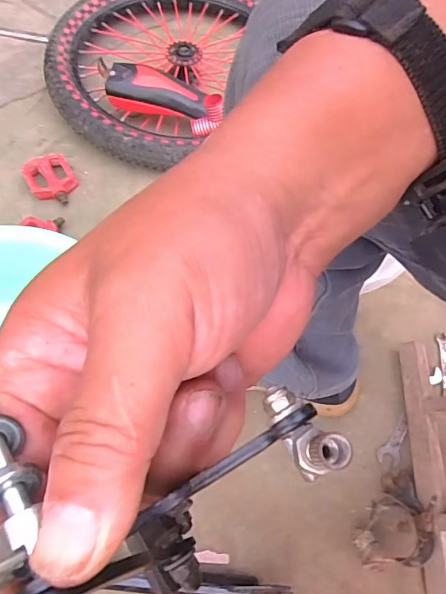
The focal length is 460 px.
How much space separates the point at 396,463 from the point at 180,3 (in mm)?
954

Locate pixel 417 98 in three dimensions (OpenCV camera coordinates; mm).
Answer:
(67, -68, 160)

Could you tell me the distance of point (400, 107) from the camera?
0.159m

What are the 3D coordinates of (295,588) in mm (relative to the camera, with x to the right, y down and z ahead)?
(83, 332, 529)

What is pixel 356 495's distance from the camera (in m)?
0.585

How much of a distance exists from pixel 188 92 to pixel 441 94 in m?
0.704

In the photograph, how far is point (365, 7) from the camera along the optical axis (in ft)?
0.529

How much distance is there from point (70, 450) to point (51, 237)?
1.723ft

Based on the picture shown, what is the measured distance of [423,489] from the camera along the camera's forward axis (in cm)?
56.8

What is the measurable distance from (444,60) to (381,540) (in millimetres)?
560

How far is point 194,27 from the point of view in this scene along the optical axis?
0.995 meters

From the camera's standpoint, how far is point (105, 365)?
0.104 m

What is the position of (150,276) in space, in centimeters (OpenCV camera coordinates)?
(-1.7, -0.5, 10.7)

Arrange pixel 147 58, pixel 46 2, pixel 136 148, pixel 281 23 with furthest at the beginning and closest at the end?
pixel 46 2 → pixel 147 58 → pixel 136 148 → pixel 281 23

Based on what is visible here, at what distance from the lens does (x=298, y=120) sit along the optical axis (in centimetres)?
14.9

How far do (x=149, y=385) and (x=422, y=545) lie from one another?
0.553m

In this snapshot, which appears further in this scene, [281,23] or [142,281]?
[281,23]

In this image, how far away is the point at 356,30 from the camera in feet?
0.519

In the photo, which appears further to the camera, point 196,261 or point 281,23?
point 281,23

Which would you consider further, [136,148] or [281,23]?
[136,148]

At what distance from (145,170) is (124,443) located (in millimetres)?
736

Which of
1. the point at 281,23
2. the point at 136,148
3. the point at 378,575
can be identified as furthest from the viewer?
the point at 136,148

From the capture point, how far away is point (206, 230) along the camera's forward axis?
117mm
